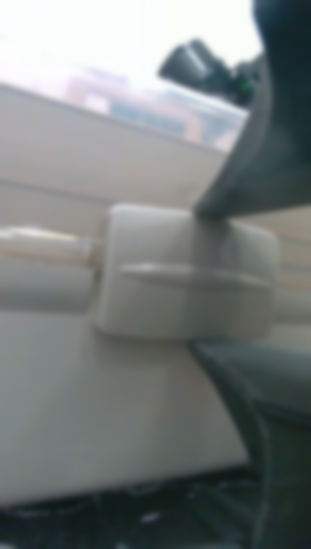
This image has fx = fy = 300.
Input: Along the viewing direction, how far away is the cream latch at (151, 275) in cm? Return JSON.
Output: {"result_cm": 12.7}
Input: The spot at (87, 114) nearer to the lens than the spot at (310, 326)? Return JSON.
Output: {"result": true}
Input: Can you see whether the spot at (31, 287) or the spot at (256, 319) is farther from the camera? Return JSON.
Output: {"result": "spot at (256, 319)"}
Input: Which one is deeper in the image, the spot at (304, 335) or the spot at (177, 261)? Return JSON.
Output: {"result": "spot at (304, 335)"}
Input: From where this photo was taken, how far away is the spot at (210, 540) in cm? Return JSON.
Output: {"result_cm": 12.6}
